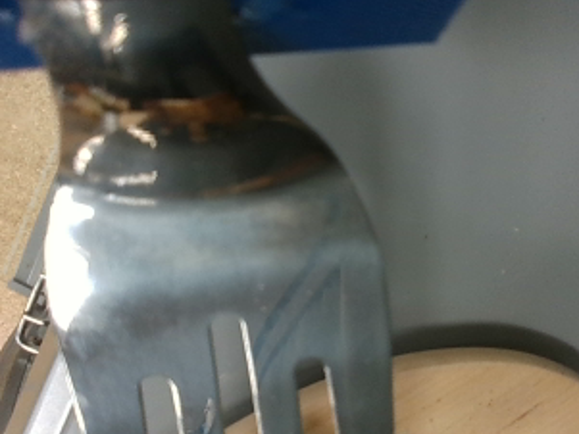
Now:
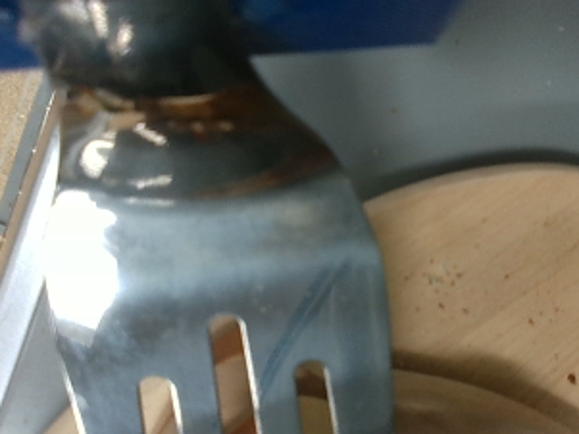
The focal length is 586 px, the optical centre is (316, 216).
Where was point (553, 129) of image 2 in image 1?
[505, 309]
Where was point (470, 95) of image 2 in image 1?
[435, 280]
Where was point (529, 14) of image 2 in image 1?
[488, 219]
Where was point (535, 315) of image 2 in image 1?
out of view
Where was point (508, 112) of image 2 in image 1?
[467, 295]
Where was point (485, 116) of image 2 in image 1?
[448, 297]
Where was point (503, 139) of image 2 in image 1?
[462, 316]
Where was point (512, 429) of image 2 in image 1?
out of view
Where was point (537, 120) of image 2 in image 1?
[492, 302]
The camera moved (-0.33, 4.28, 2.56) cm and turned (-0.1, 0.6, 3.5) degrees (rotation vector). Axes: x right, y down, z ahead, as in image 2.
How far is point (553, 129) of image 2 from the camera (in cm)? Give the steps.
In image 1: (505, 309)
Lens distortion: small
Corrected for the turn = (505, 309) rotated by (0.1, -0.6, -3.5) degrees = (503, 296)
Parallax in y = 296 − 129 = 167 px
Pixels from centre = 296 − 216 = 80 px
Depth = (focal length × move down − pixels from centre × move ahead) / parallax = (586 × 4.28 − 80 × 2.56) / 167 = (2508.08 − 204.8) / 167 = 2303.28 / 167 = 13.8 cm
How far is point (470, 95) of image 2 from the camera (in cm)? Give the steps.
In image 1: (435, 280)
Lens distortion: small
Corrected for the turn = (435, 280) rotated by (0.1, -0.6, -3.5) degrees = (432, 272)
Parallax in y = 272 − 95 = 177 px
Pixels from centre = 272 − 216 = 56 px
Depth = (focal length × move down − pixels from centre × move ahead) / parallax = (586 × 4.28 − 56 × 2.56) / 177 = (2508.08 − 143.36) / 177 = 2364.72 / 177 = 13.4 cm
